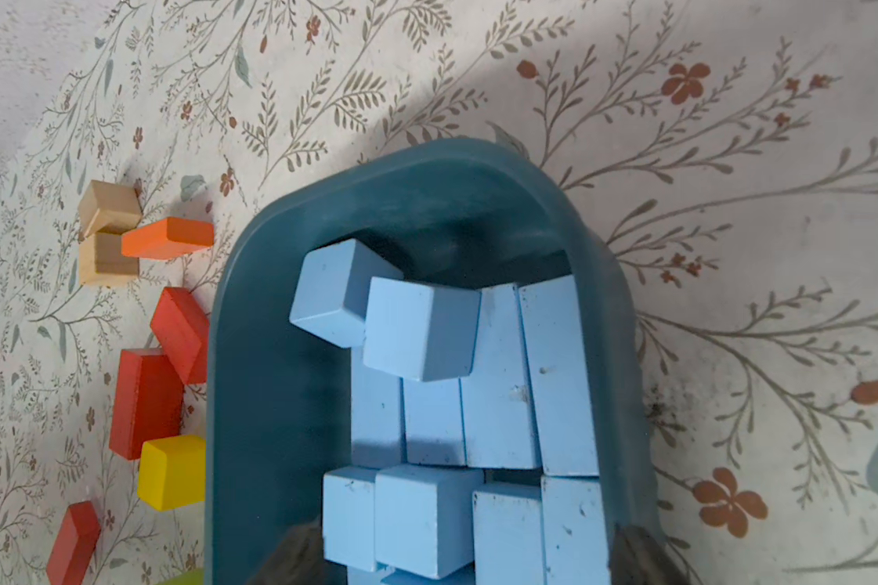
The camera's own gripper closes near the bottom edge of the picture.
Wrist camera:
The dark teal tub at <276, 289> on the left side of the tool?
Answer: yep
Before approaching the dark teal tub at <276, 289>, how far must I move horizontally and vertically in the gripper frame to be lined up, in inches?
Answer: Move 3.2 in left and 0.8 in down.
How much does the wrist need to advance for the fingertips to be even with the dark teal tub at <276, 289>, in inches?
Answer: Still 5.1 in.
